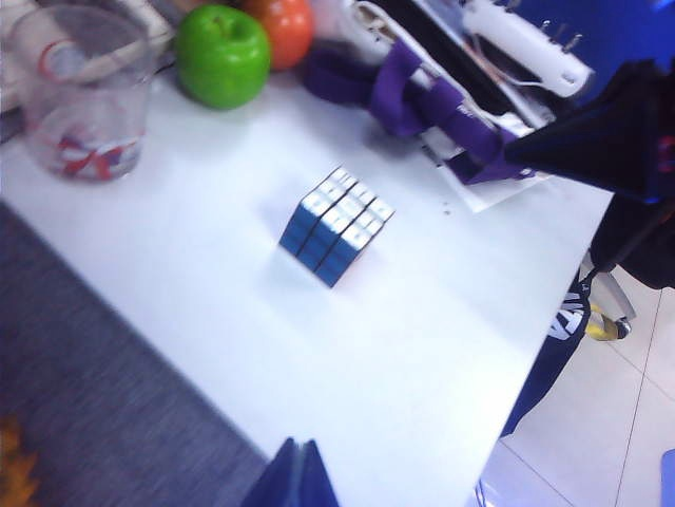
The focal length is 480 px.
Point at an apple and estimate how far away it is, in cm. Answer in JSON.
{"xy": [224, 57], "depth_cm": 38.3}
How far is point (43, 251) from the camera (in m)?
0.284
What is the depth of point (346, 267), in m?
0.357
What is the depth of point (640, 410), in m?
1.448
